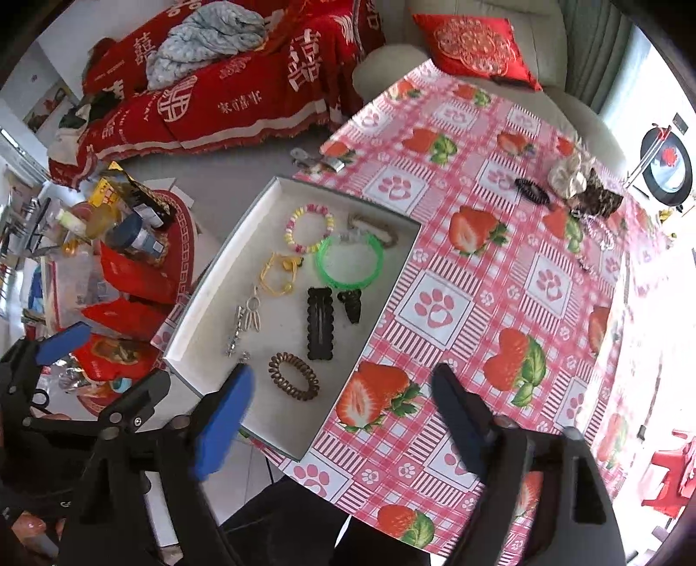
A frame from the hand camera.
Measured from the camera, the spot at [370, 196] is 351mm away.
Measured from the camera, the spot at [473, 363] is 269mm away.
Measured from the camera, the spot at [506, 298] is 285mm away.
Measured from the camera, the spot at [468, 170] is 348mm away.
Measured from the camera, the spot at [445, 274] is 304mm away.
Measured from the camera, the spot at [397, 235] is 319mm away.
